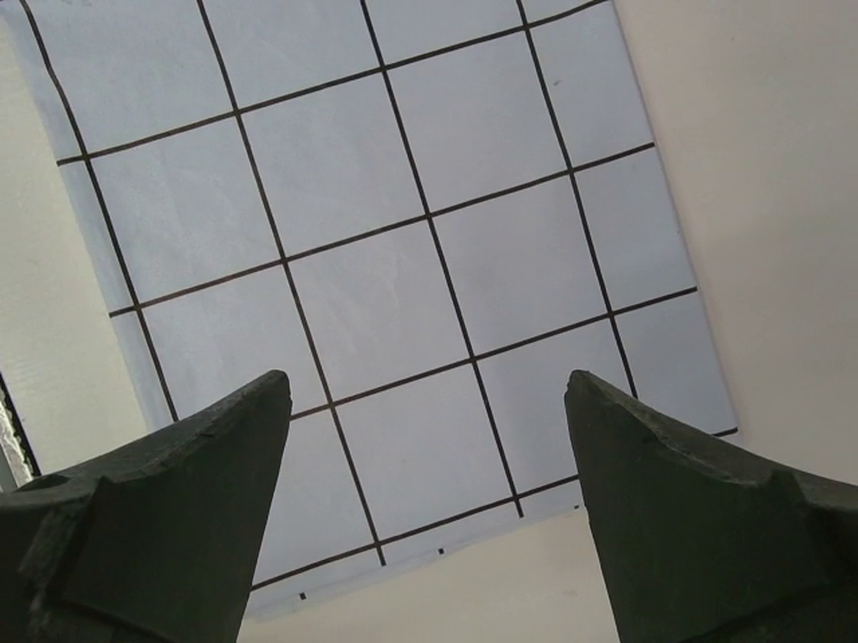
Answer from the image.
Q1. How far away along the pointing direction is the dark grid at (236, 113) from the gripper fingertips?
a: 182 mm b: 99 mm
A1. a

Q2. What lateral correction lines the TCP up with the dark grid at (236, 113)?
a: right 103 mm b: left 103 mm
A2. b

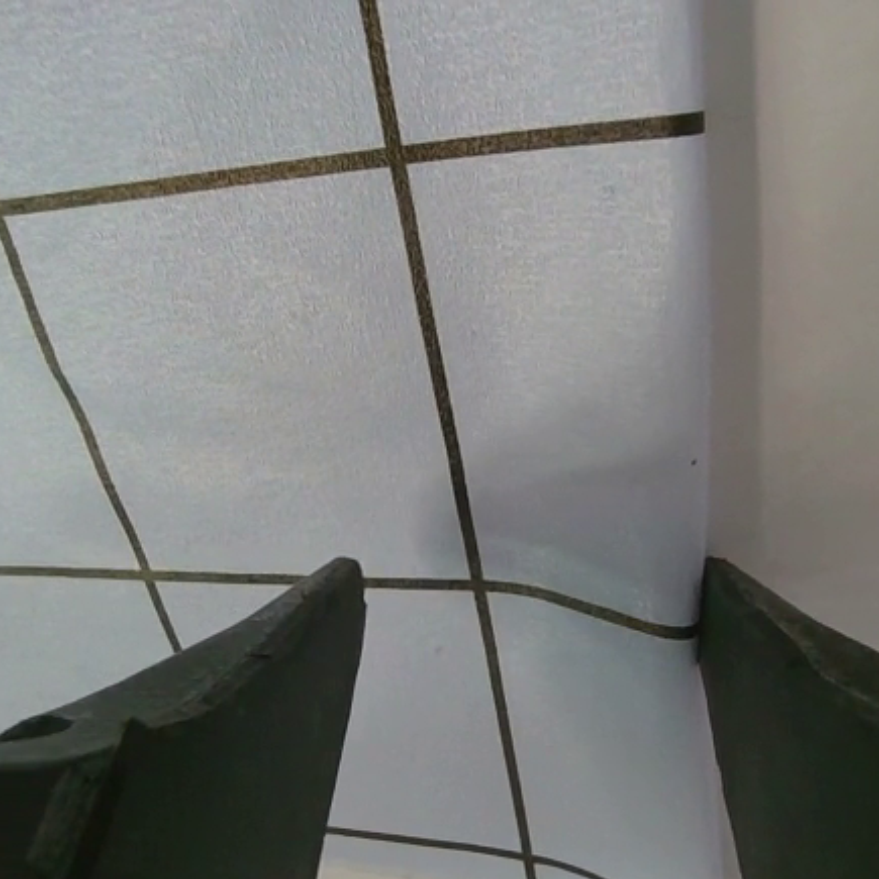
Q3. How far away along the pointing direction is the dark grid at (397, 156) from the gripper fingertips?
a: 37 mm b: 21 mm
A3. a

Q4. What lateral correction lines the TCP up with the dark grid at (397, 156)? Give it in millimetres.
A4. left 20 mm

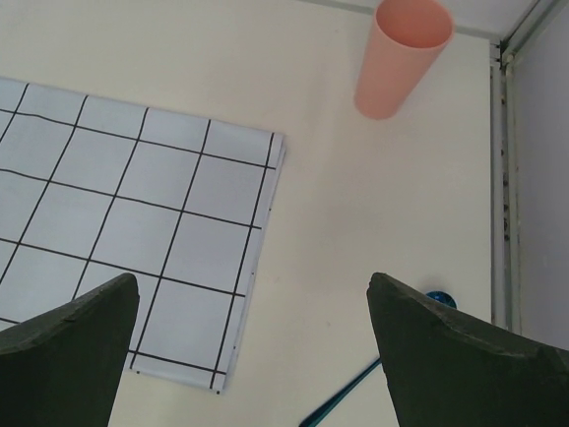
Q5. How far away along the pointing direction is the teal utensil at (318, 415) from the gripper fingertips? Give it in millimetres.
A5. 17 mm

Q6. What lateral correction lines the TCP up with the teal utensil at (318, 415)?
a: right 62 mm b: left 62 mm
A6. a

